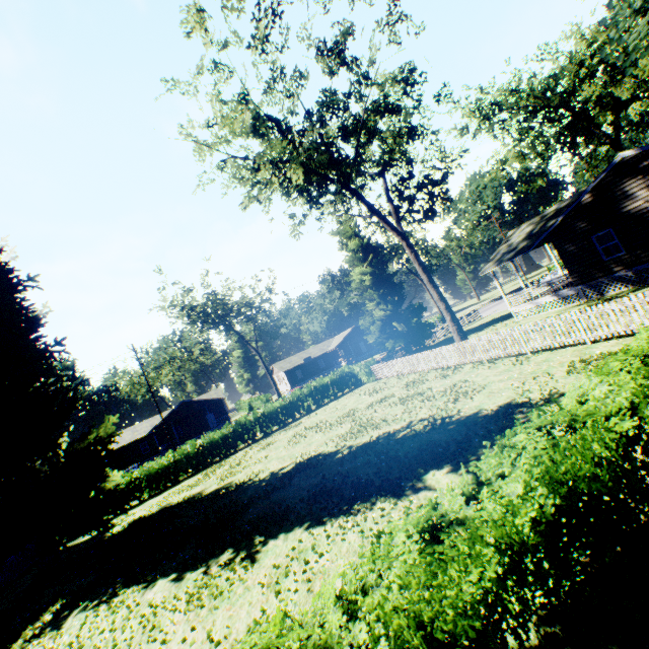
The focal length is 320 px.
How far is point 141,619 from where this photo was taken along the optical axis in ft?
25.4

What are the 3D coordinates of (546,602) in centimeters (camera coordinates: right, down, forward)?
(209, 263, 306)

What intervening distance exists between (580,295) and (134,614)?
25920 millimetres

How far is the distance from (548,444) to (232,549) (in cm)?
890

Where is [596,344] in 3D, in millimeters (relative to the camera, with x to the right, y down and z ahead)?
(10003, 726, 11922)

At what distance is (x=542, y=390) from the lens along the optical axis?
10078 millimetres

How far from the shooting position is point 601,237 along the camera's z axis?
22.5 meters

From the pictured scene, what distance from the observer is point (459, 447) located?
28.8 ft

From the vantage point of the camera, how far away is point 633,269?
17672 mm

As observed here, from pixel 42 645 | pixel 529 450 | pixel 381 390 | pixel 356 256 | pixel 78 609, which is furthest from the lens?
pixel 356 256

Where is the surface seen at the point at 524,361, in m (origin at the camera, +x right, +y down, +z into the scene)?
(8.58, 1.59, 13.90)

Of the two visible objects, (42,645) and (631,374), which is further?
(42,645)

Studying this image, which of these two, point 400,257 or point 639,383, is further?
point 400,257

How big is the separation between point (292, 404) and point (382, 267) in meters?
16.1

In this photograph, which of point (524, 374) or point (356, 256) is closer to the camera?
point (524, 374)

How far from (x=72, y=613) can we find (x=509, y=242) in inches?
1241

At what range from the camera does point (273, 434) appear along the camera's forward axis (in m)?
25.2

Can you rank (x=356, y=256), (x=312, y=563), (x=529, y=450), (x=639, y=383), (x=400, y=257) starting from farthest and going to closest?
1. (x=400, y=257)
2. (x=356, y=256)
3. (x=312, y=563)
4. (x=639, y=383)
5. (x=529, y=450)

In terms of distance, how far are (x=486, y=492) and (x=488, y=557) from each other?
41.5 inches

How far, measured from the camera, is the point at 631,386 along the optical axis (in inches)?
164

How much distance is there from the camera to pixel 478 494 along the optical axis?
12.7 feet

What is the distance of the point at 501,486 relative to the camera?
359 cm

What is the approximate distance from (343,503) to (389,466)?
1757 mm
